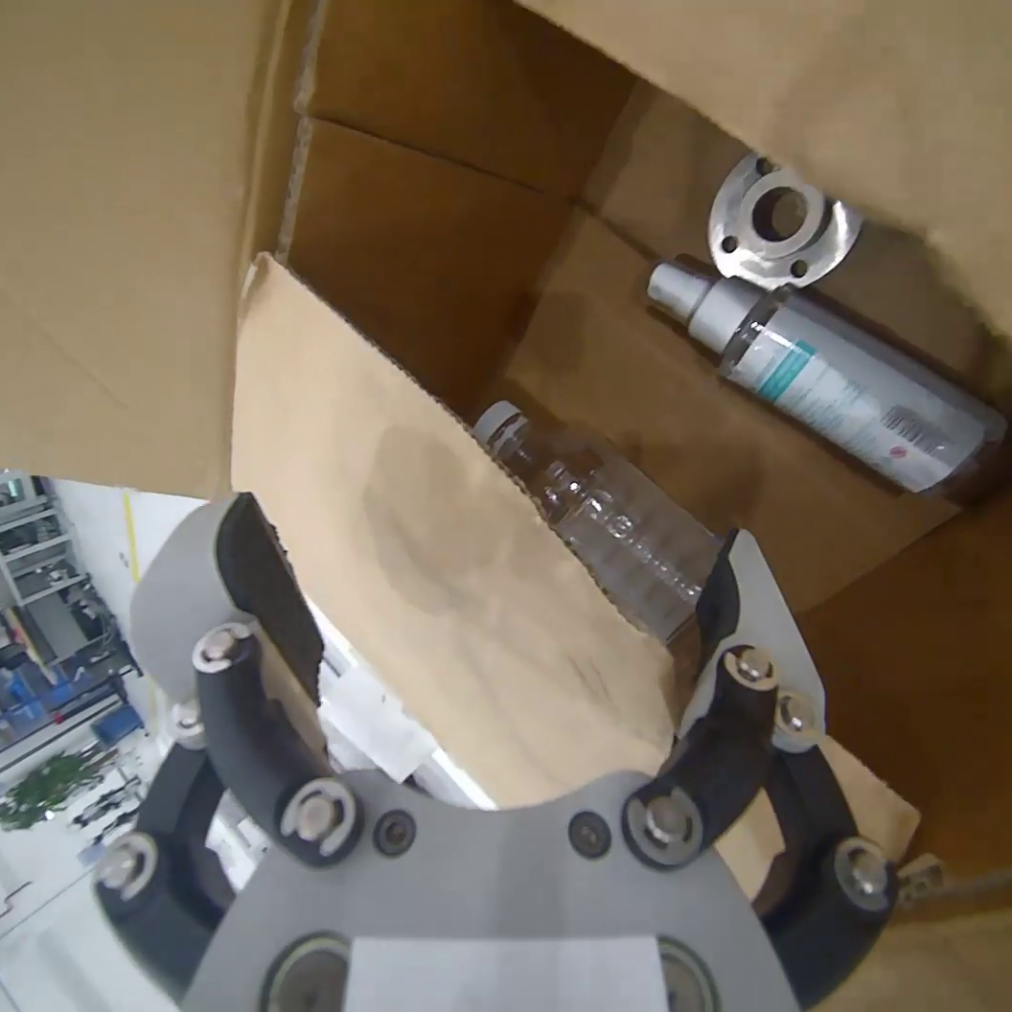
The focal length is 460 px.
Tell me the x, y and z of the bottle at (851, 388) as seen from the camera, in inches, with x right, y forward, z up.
(5.2, 6.5, 1.8)
